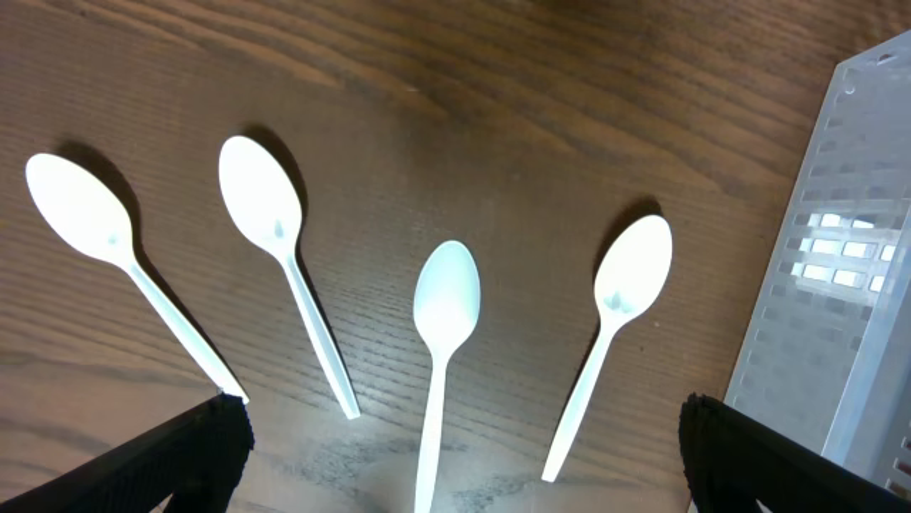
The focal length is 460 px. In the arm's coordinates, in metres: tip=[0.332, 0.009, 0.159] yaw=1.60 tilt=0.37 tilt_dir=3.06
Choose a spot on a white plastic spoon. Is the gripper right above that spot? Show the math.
White plastic spoon: at (447, 291)
Going straight down, the gripper lands at: (443, 292)
Error right in the image ≈ 0.003 m
Error up in the image ≈ 0.001 m
Image right, in the arm's axes = (cos(yaw), sin(yaw)) = (cos(1.60), sin(1.60)) = (-0.029, 1.000)
Image up, in the arm's axes = (-sin(yaw), cos(yaw)) = (-1.000, -0.029)
Move = error right × image right + error up × image up = 0.003 × (-0.029, 1.000) + 0.001 × (-1.000, -0.029) = (-0.001, 0.003) m
Goal = tip + move = (0.332, 0.009) + (-0.001, 0.003) = (0.331, 0.012) m
Distance to move = √((-0.001)² + 0.003²) = 0.003 m
Lined up (within 0.02 m)? 0.003 < 0.02, so yes
